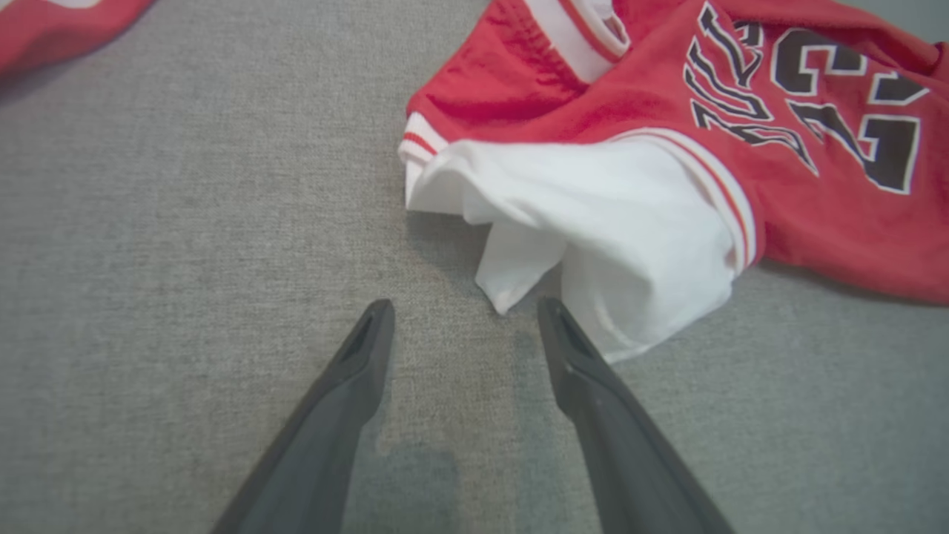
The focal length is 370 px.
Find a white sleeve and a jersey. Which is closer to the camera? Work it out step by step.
White sleeve: pixel (601, 206), depth ≈ 8.7 cm
Jersey: pixel (789, 93), depth ≈ 19.9 cm
Depths: 8.7 < 19.9
Closer to the camera: white sleeve
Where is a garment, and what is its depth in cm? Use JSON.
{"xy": [673, 139], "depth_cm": 11.0}
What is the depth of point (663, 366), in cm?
12.6
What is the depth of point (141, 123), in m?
0.120
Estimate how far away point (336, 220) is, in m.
0.119
